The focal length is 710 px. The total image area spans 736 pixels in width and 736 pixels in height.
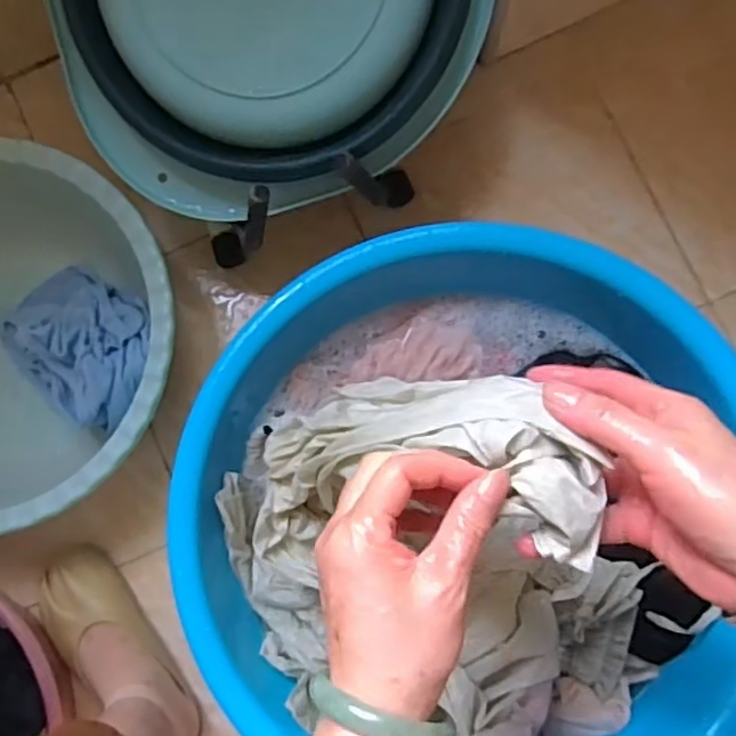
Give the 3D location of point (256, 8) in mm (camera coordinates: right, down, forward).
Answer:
(-95, -289, 586)

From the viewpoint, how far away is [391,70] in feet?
1.97

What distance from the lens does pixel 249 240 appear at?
2.120 ft

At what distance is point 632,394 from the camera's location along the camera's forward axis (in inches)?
14.06

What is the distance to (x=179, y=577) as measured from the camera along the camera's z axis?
57.2cm

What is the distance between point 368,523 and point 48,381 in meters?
0.54

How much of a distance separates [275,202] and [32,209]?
0.31m

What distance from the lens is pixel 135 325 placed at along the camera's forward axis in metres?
0.72

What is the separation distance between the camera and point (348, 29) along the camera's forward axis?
0.58m

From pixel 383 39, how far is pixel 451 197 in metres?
0.24

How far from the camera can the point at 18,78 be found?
835 millimetres

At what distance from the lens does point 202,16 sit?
0.58 meters

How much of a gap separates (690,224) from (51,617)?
77.8 centimetres

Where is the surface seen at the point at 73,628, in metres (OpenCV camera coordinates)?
(-0.301, 0.263, 0.688)

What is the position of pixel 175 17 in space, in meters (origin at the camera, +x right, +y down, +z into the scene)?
(-0.161, -0.283, 0.585)

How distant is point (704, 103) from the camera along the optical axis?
0.79 metres
